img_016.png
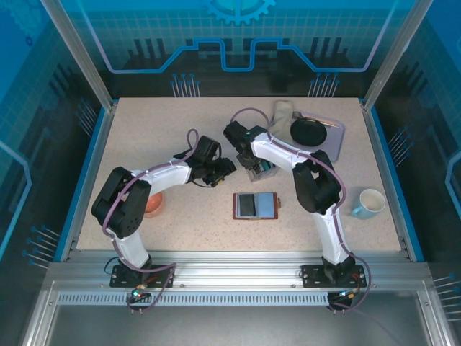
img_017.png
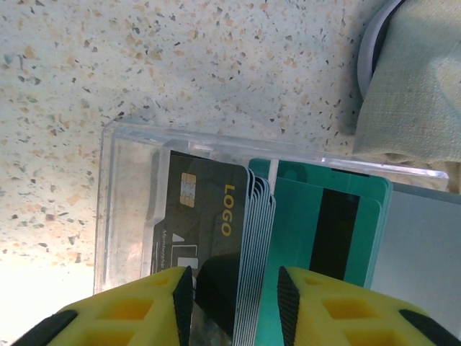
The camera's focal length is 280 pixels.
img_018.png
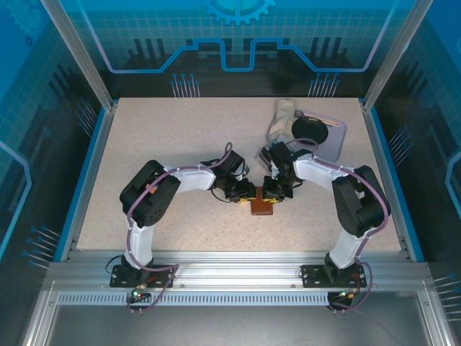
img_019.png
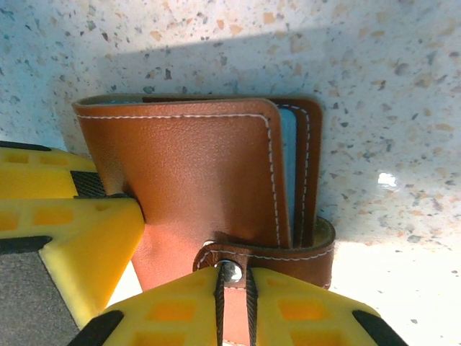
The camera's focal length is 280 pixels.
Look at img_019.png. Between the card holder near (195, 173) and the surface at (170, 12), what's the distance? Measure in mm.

46

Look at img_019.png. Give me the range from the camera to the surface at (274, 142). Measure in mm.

69

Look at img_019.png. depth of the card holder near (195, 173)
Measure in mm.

83

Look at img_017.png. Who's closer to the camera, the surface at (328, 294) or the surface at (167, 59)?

surface at (328, 294)

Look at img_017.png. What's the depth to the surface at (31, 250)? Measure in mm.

112

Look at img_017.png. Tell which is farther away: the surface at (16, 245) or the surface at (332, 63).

surface at (332, 63)

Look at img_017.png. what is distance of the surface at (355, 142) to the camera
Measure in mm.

148

